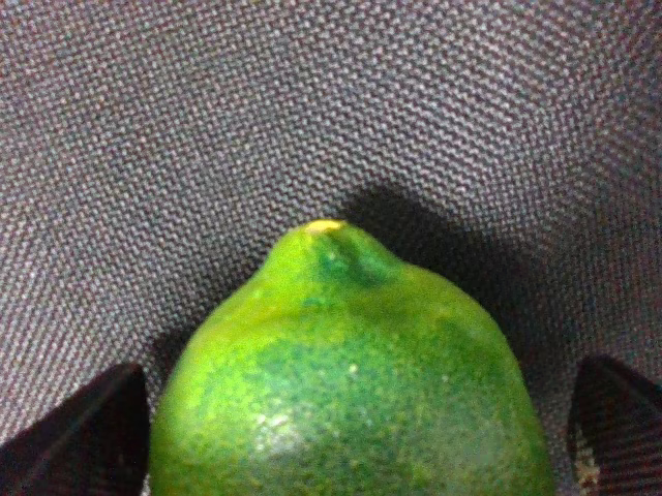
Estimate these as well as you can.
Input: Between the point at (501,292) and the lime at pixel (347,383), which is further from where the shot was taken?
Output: the point at (501,292)
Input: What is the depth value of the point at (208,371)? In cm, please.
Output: 8.1 cm
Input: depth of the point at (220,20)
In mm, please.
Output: 111 mm
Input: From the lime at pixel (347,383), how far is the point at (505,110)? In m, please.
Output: 0.063 m
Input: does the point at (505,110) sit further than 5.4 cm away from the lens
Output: yes
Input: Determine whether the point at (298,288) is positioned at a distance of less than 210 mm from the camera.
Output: yes
